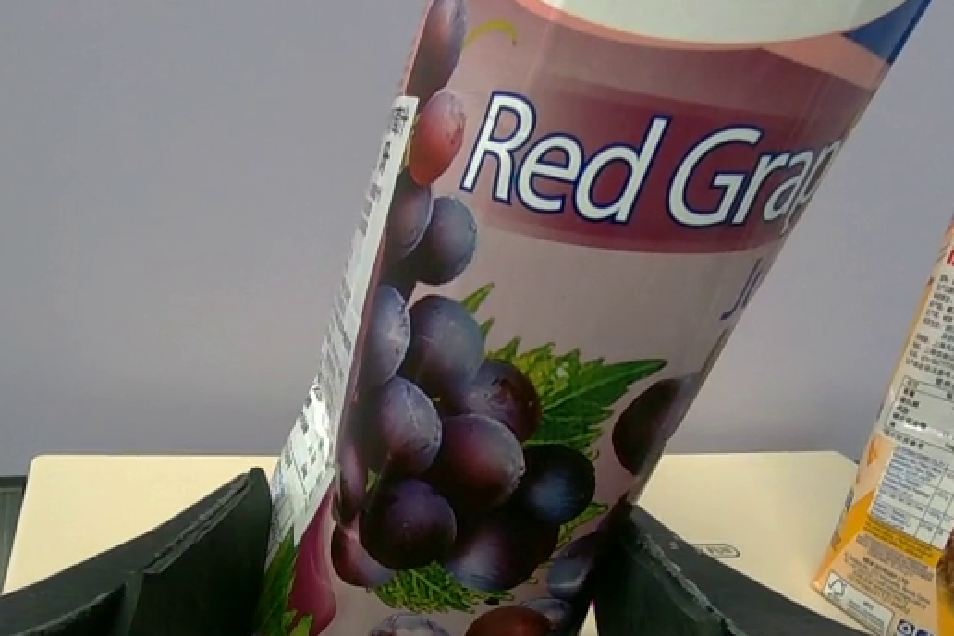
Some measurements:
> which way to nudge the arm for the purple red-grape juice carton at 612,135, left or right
Right
